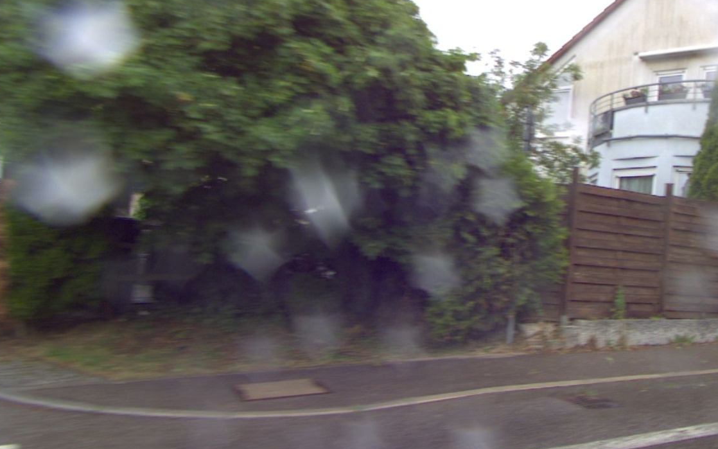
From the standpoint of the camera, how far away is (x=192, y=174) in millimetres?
6089

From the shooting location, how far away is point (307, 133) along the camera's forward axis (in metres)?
5.80

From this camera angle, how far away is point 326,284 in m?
8.03

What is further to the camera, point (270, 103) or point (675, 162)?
point (675, 162)

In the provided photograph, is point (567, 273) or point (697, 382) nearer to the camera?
point (697, 382)

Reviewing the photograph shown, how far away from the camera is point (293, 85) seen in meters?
6.05

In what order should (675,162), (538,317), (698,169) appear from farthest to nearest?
(675,162) > (698,169) > (538,317)

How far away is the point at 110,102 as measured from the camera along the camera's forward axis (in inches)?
220

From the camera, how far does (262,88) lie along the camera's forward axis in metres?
6.10

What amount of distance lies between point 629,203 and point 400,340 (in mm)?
3875

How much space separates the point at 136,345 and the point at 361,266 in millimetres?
2822

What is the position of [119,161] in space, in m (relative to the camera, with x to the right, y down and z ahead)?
(-2.04, -0.51, 5.66)

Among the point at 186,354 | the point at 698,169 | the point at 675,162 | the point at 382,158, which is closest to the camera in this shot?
the point at 382,158

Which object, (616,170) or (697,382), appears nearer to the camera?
(697,382)

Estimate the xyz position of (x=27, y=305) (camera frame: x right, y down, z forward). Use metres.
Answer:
(-3.50, 0.83, 7.06)

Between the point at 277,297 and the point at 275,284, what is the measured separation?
650mm

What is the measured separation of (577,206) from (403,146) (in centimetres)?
319

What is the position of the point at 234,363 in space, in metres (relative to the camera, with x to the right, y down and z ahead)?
(-1.31, 1.42, 6.85)

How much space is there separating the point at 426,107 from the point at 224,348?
3.51 metres

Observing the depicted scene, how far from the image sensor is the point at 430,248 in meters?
7.31

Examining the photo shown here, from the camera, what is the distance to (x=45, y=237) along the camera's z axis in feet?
23.1

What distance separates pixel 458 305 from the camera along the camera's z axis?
749cm

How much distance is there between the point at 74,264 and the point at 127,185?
4.85 feet
